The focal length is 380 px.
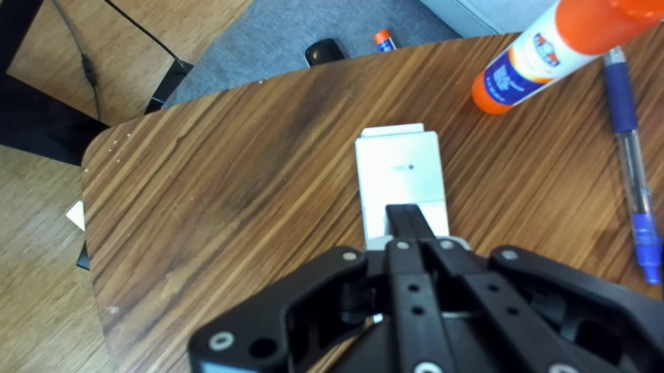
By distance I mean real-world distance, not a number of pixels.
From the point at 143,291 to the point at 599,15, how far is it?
0.233 m

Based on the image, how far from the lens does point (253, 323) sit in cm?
9.1

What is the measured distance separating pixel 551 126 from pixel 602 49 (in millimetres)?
86

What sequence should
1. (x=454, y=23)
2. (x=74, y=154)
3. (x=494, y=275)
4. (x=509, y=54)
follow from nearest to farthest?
1. (x=494, y=275)
2. (x=509, y=54)
3. (x=454, y=23)
4. (x=74, y=154)

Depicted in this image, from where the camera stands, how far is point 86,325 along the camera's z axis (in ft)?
3.659

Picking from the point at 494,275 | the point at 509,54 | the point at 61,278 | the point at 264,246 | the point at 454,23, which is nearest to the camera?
the point at 494,275

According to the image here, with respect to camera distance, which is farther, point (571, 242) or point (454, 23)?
point (454, 23)

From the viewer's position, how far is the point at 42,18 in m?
1.209

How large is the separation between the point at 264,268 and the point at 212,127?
8.4cm

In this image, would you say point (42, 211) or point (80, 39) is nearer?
point (42, 211)

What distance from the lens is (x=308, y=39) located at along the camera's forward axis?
70.5cm

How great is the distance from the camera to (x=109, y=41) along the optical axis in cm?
121.2

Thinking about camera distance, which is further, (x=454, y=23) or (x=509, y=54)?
(x=454, y=23)

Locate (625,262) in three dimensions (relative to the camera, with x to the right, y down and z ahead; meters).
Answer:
(0.161, 0.041, 0.211)

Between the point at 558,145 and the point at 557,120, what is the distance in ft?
0.048

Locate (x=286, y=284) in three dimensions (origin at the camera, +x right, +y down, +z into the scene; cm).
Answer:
(-1.3, 2.6, 10.6)

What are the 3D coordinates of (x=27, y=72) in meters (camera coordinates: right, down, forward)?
(-0.960, -0.367, 1.193)

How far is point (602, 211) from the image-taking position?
214mm

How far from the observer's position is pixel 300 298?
100 millimetres

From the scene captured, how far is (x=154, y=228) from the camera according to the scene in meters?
0.206

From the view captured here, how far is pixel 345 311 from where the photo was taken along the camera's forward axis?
0.123m

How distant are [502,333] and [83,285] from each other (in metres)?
1.325

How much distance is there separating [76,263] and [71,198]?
0.706 feet
